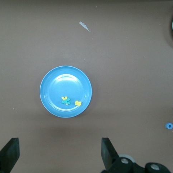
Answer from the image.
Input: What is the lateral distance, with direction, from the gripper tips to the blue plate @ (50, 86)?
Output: From here, 6.4 cm left.
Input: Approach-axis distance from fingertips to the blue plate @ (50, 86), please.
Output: About 38.2 cm, forward only.
